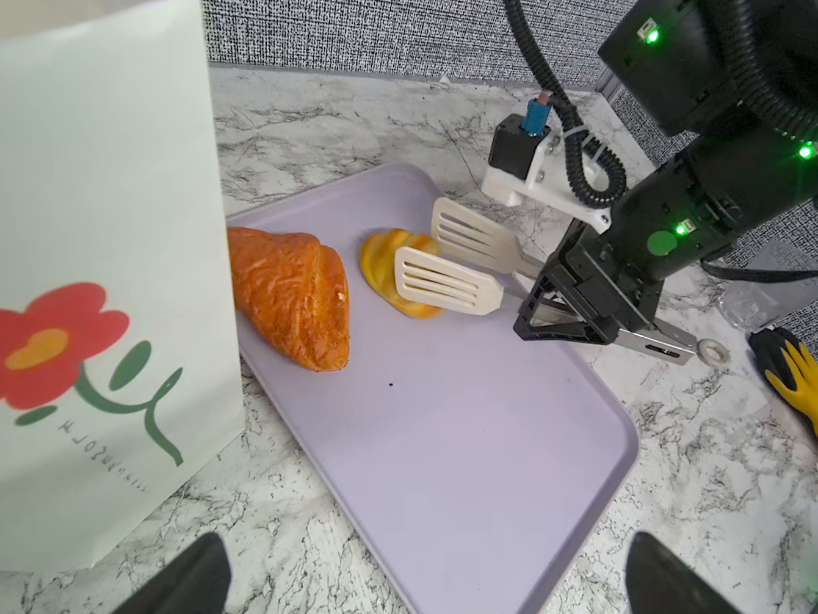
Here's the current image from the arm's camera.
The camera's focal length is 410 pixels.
lateral gap from the gripper to the lilac tray at (453, 454): Right: 2.8cm
the reddish-brown croissant at (291, 299) z distance from camera: 30.3cm
wrist cam up-down from the gripper axis to the red flower at (10, 354): Up: 4.0cm
